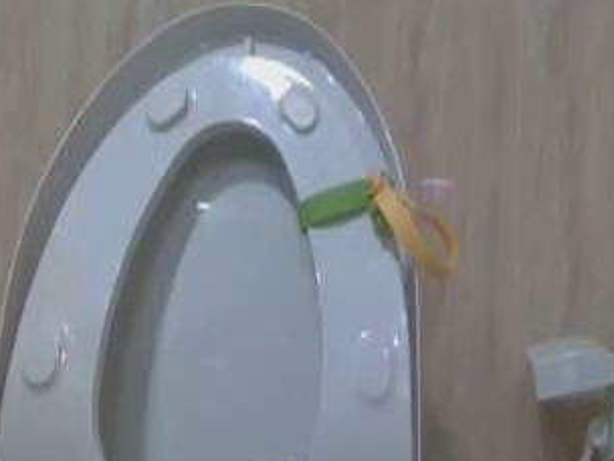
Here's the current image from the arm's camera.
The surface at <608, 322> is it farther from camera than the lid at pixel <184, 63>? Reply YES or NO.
YES
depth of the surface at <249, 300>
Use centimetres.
67.4 cm
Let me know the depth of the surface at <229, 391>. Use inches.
26.1 in
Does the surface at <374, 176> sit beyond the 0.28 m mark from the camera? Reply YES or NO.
YES
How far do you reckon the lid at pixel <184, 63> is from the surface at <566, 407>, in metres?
0.573 m
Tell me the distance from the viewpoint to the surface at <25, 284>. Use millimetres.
662 mm
